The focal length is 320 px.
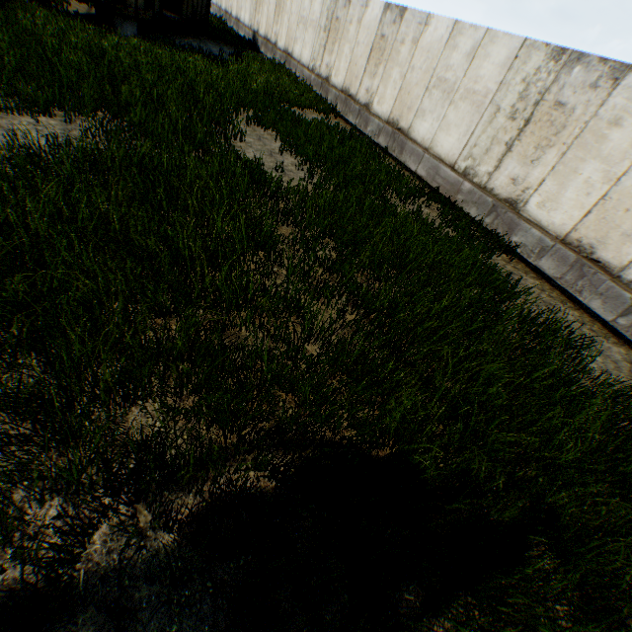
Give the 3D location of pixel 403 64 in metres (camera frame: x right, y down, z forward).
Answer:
(2.86, -8.22, 10.34)

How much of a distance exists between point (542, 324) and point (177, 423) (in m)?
5.92

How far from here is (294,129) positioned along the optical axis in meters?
9.42

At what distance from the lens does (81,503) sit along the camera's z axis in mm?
2076

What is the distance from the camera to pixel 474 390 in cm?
331

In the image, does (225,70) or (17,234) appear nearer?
(17,234)

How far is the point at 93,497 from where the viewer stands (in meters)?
1.91

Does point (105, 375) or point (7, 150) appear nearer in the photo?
point (105, 375)

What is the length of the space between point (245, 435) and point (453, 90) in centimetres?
1062

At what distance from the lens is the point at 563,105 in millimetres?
6699

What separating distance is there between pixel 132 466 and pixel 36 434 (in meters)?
0.66

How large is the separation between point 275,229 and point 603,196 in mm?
6542

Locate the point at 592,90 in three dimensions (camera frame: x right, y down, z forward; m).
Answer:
(5.49, -4.47, 6.26)

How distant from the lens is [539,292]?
269 inches

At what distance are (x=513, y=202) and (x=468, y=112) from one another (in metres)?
2.95

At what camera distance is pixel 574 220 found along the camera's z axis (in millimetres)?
6711

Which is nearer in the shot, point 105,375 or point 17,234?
point 105,375

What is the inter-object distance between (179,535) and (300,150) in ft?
27.7

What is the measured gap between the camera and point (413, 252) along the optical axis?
603 cm

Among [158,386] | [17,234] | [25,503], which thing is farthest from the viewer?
[17,234]

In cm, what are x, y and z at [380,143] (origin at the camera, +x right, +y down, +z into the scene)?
(236, -628, 1152)

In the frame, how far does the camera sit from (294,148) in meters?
8.70

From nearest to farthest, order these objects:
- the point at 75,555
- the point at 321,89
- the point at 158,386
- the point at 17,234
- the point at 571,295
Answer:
the point at 75,555, the point at 158,386, the point at 17,234, the point at 571,295, the point at 321,89
